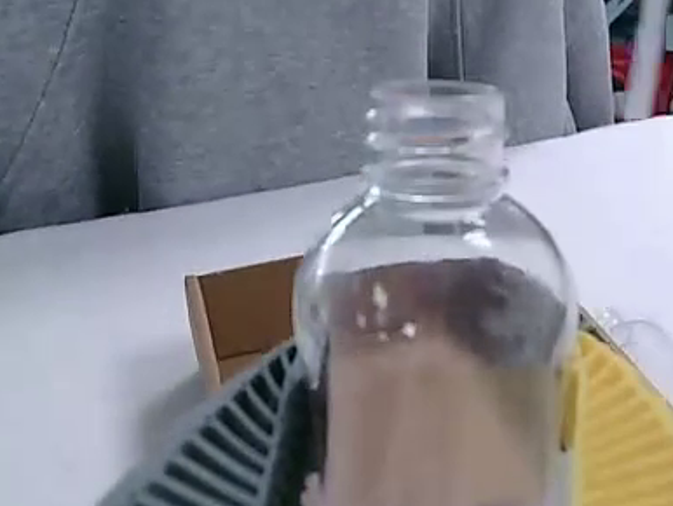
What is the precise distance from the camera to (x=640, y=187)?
595mm

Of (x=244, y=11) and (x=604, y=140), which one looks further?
(x=604, y=140)

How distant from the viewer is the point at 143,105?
55.5 centimetres

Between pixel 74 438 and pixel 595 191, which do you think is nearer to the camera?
pixel 74 438

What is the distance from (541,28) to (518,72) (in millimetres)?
39

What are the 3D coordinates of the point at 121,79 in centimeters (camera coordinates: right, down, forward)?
(-14.3, -11.6, 54.4)

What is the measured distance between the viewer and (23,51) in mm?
522

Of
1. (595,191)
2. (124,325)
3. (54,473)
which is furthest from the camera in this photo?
(595,191)

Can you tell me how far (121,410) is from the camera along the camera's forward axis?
413 mm

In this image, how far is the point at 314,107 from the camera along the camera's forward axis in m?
0.582

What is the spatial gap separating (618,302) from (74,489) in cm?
31.6

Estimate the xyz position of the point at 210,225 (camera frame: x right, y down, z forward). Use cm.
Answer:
(-8.9, -1.9, 57.1)

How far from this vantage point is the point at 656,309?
465 millimetres

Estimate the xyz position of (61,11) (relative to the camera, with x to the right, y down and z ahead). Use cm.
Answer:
(-17.2, -15.2, 51.5)

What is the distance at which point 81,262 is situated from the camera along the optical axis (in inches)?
21.47

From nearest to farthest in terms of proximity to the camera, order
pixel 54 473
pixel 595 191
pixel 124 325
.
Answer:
pixel 54 473, pixel 124 325, pixel 595 191

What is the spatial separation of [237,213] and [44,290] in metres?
0.138

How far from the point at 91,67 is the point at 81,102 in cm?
2.7

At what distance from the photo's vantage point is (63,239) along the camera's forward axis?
0.578 m

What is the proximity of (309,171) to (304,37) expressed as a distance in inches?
4.03

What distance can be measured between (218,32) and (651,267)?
12.94 inches

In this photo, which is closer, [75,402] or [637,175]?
[75,402]

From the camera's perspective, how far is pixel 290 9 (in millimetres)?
546
